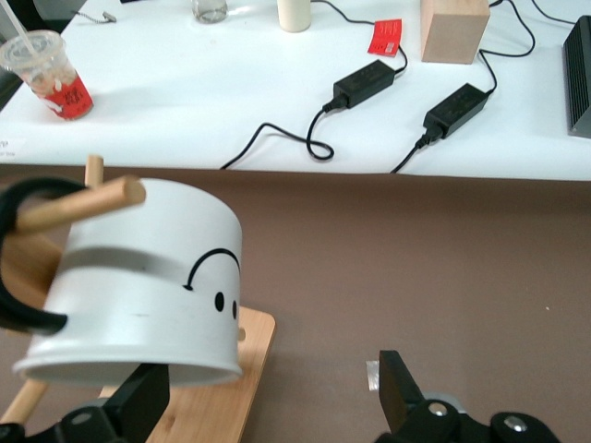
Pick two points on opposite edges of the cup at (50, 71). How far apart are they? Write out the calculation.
True span ≈ 8.2 cm
Edge pixels: (33, 92), (65, 55)
Span in pixels = √((65 - 33)² + (92 - 55)²) = 49 px
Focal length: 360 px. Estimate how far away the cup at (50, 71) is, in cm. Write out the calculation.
Depth = focal length × true span / span in pixels = 360 × 8.2 / 49 = 60.2 cm
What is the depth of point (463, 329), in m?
0.41
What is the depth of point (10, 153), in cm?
60.5
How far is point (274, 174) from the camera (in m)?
0.55
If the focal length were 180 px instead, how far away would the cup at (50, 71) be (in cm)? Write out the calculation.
Depth = focal length × true span / span in pixels = 180 × 8.2 / 49 = 30.1 cm
